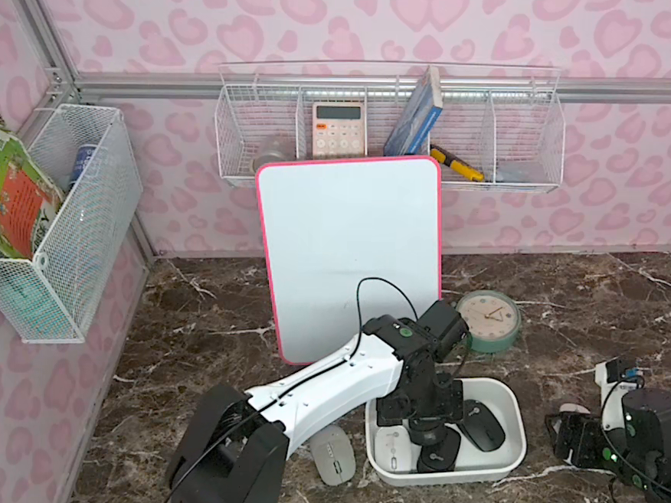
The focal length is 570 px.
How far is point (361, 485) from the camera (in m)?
0.91
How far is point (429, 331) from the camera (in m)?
0.73
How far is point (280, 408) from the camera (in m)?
0.53
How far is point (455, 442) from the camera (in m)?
0.93
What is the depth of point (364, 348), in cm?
62.9
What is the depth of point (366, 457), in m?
0.88
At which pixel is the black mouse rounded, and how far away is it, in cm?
(479, 426), 94.8 cm
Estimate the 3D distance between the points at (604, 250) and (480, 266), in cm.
28.3
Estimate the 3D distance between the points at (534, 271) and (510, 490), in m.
0.48
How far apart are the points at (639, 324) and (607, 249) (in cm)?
21.4
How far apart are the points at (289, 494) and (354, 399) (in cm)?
38.3
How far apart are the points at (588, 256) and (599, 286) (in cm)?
9.0
